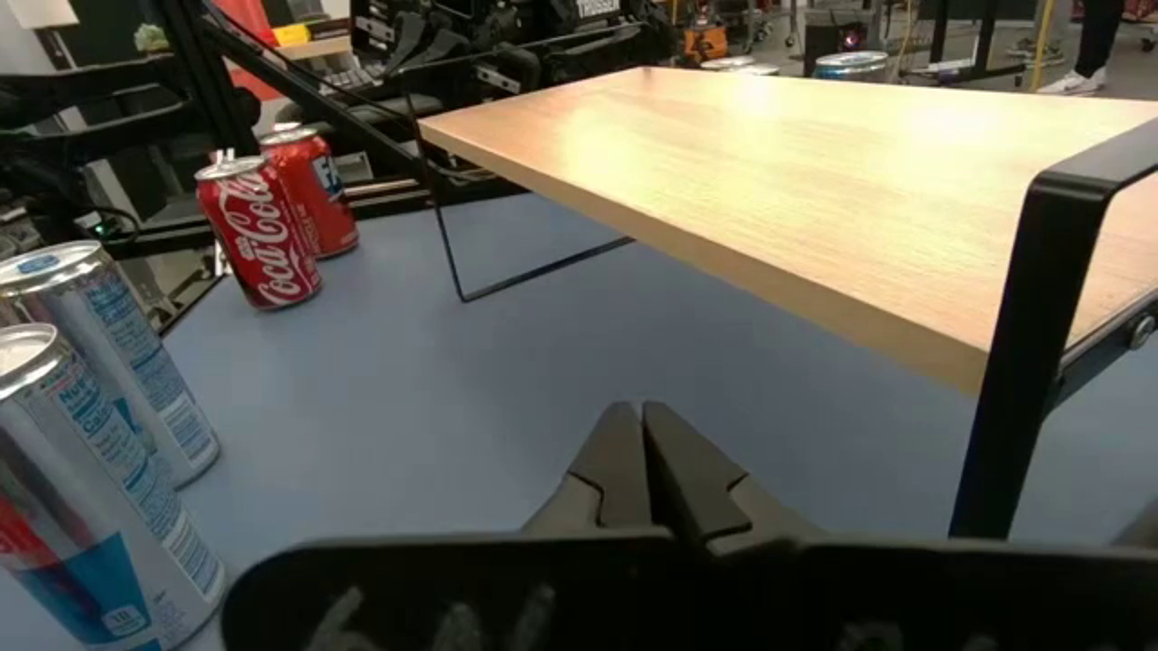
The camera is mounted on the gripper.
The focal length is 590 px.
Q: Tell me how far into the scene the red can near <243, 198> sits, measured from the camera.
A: Roughly 48.9 centimetres.
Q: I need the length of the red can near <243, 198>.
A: Roughly 13.1 centimetres.
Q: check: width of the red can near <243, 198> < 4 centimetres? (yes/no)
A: No.
